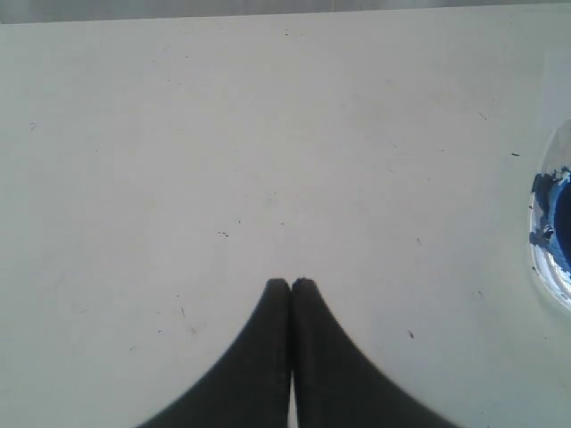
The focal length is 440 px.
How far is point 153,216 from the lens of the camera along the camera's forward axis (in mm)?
348

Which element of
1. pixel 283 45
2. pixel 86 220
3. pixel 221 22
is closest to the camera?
pixel 86 220

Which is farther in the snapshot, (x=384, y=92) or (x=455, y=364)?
(x=384, y=92)

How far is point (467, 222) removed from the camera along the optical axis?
1.099 feet

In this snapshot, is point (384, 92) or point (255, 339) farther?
point (384, 92)

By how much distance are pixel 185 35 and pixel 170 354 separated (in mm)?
495

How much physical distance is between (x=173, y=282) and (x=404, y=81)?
1.159 feet

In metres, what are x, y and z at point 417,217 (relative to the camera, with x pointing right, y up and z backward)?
(0.103, -0.018, -0.340)

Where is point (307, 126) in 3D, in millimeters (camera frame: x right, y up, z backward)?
(23, 69, -442)

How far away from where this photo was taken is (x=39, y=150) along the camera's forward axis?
423 millimetres

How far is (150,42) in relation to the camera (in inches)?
23.97

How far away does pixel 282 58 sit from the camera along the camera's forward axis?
0.564 m

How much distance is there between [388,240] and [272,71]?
296mm

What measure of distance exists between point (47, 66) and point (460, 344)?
56.1 cm

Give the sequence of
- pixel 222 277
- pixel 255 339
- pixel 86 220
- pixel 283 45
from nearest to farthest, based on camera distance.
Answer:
pixel 255 339, pixel 222 277, pixel 86 220, pixel 283 45

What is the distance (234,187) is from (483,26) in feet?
1.544

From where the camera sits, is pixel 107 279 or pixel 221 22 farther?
pixel 221 22

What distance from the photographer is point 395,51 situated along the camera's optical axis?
0.571 m

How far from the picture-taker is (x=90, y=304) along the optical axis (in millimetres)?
287

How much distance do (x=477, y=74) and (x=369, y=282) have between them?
0.341 m

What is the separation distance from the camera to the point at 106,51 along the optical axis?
592 millimetres

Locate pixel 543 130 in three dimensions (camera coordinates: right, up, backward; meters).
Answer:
(0.249, 0.061, -0.426)

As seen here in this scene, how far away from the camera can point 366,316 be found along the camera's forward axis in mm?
275
